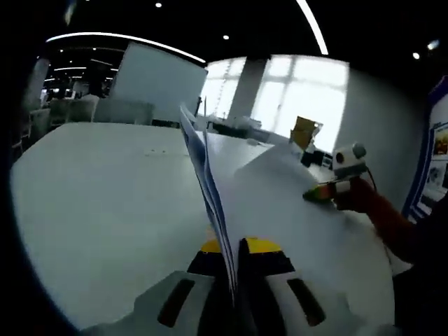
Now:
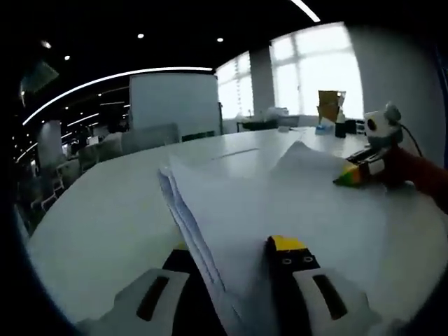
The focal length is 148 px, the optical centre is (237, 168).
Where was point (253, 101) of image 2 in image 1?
[230, 105]
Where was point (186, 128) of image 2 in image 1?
[159, 112]
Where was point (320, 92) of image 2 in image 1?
[299, 117]
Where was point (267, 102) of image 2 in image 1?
[244, 110]
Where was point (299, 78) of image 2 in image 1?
[282, 98]
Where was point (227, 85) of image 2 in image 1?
[212, 82]
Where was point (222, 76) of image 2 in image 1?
[211, 72]
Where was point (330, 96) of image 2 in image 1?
[307, 124]
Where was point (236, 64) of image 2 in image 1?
[229, 65]
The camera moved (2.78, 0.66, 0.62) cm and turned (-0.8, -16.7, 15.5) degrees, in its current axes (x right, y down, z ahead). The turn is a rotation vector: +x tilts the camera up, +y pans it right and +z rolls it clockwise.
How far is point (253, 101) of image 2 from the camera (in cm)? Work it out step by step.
Same point in image 1: (230, 105)
Lens distortion: too large to triangulate
Estimated depth ~ 320.3 cm
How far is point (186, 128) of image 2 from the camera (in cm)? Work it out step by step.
Same point in image 1: (159, 112)
Lens distortion: too large to triangulate
Estimated depth ~ 125.1 cm
